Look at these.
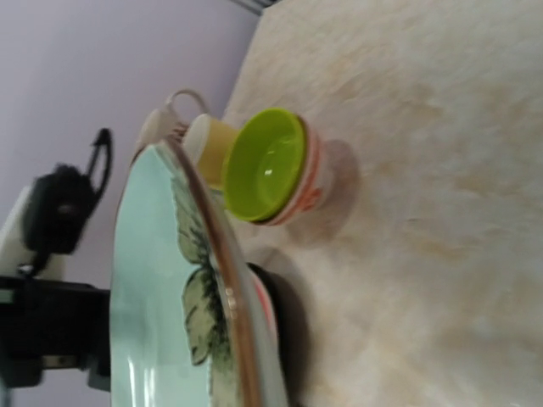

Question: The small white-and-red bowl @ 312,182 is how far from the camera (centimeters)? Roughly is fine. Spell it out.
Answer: Thirty-eight centimetres.

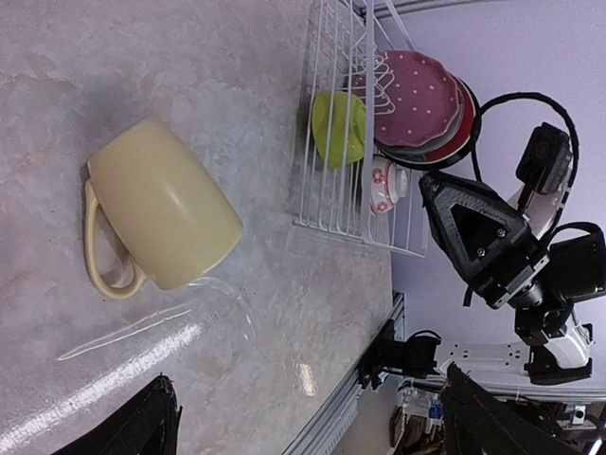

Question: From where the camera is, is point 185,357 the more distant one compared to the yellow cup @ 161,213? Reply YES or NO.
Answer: YES.

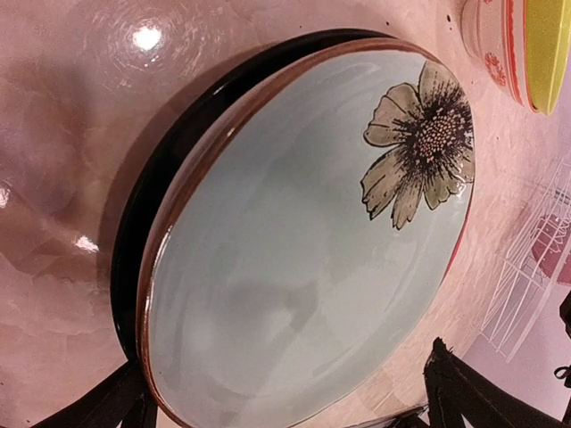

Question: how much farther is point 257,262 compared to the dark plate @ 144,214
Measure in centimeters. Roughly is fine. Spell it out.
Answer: Two centimetres.

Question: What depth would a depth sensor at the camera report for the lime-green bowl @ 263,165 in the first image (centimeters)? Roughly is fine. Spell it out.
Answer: Forty-six centimetres.

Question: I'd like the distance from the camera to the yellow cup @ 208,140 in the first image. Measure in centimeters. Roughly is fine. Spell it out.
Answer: Forty-eight centimetres.

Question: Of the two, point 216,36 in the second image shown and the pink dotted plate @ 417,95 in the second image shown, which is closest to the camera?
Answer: Point 216,36 in the second image shown.

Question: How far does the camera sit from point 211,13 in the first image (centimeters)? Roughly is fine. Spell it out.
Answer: Seventy-five centimetres.

